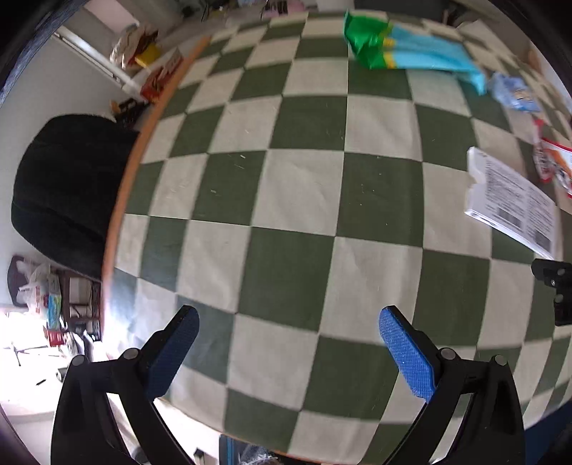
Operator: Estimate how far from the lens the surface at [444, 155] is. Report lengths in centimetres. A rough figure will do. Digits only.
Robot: 15
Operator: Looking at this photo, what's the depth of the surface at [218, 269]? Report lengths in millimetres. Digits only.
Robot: 191
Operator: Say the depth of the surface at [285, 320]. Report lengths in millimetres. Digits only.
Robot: 168
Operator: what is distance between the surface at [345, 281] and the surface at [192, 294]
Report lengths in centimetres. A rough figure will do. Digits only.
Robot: 14
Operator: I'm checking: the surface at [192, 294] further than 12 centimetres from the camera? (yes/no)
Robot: yes
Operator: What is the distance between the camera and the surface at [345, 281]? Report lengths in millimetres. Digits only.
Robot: 162
